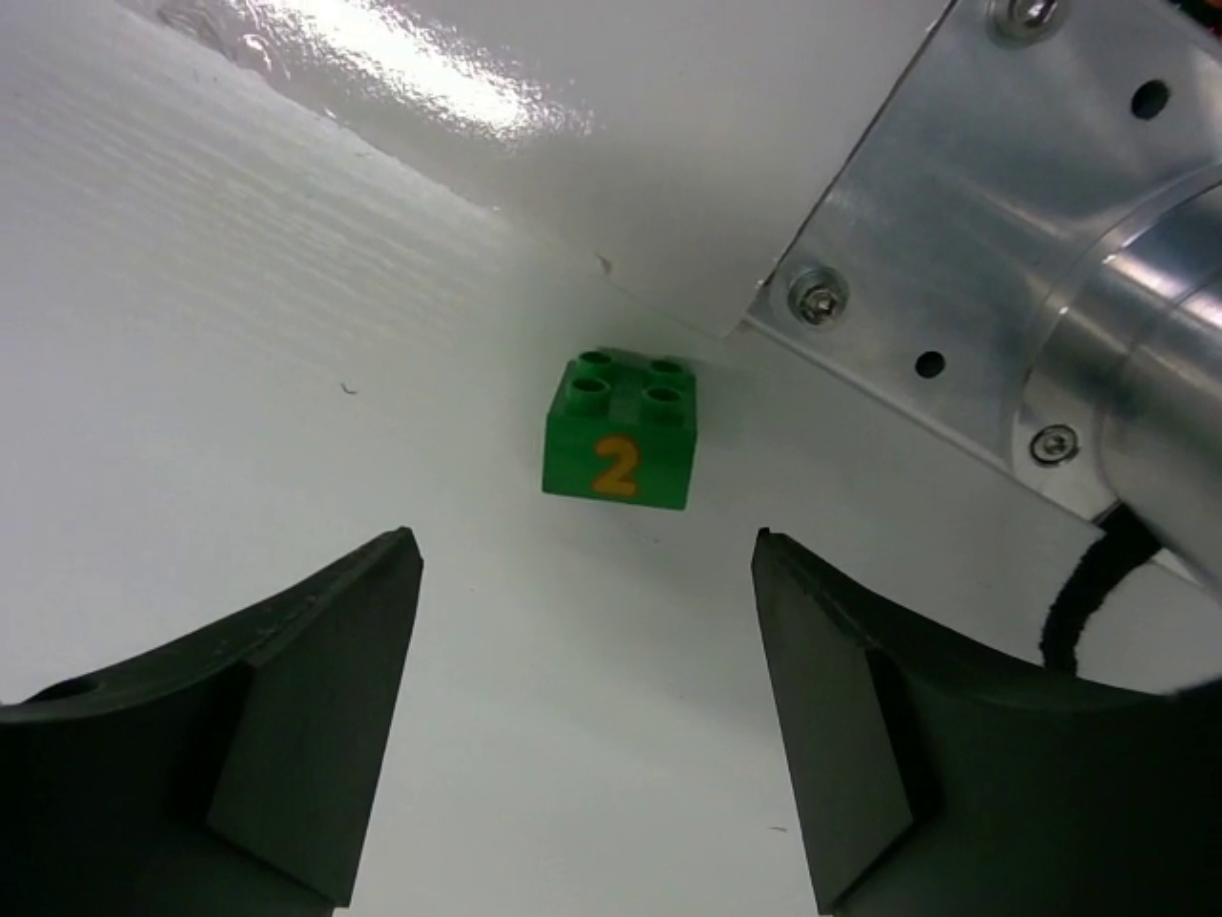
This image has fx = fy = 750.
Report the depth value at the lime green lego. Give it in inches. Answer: approximately 6.0 in
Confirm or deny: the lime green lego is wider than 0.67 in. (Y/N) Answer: Y
